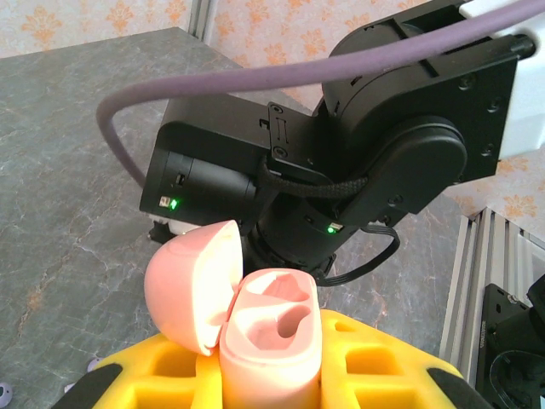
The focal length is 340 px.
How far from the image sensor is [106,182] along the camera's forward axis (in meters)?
0.392

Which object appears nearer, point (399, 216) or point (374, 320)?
point (399, 216)

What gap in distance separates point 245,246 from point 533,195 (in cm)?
61.9

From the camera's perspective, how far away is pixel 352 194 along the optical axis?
14.6 cm

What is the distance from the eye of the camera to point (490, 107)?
127mm

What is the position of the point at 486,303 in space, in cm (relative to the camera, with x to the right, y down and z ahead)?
(30.4, 13.7, 46.3)

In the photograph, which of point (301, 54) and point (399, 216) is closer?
point (399, 216)

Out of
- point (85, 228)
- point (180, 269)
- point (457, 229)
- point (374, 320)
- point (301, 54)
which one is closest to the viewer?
point (180, 269)

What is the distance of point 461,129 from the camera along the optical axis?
132mm

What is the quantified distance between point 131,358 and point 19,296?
289mm

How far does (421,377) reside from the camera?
0.060m

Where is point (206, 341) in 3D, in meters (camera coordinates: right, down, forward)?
(-0.012, 0.027, 0.066)

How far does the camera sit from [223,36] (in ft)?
2.515

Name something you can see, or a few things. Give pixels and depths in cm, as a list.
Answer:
- open pink charging case (277, 315): 7.5 cm

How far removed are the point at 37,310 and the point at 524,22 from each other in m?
0.365

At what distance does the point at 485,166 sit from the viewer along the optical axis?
0.478 ft

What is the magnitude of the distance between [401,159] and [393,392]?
0.090 meters

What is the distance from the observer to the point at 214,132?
14.6 cm
